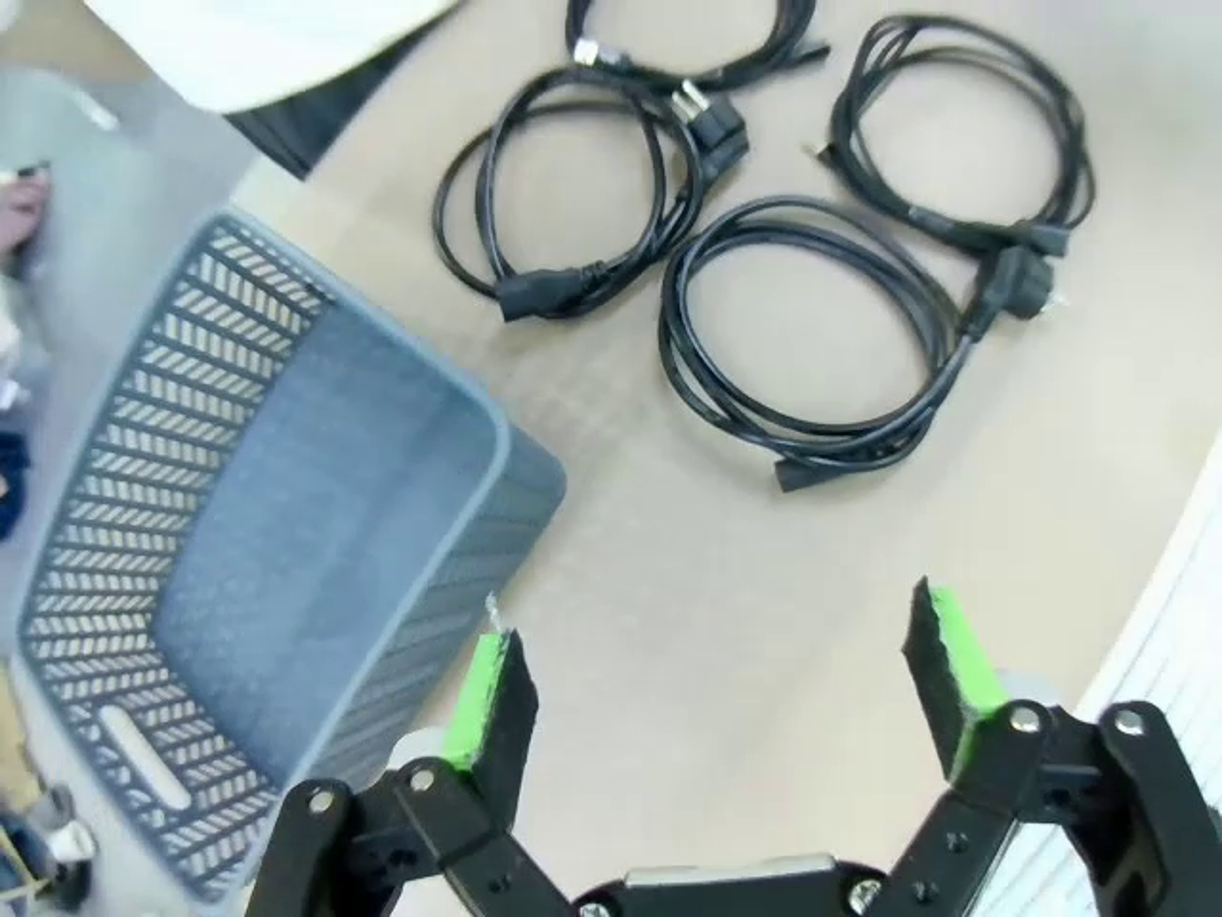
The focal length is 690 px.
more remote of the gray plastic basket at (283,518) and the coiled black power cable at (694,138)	the gray plastic basket
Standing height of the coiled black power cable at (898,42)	1.3 inches
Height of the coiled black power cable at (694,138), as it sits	1.6 inches
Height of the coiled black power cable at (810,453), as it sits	1.4 inches
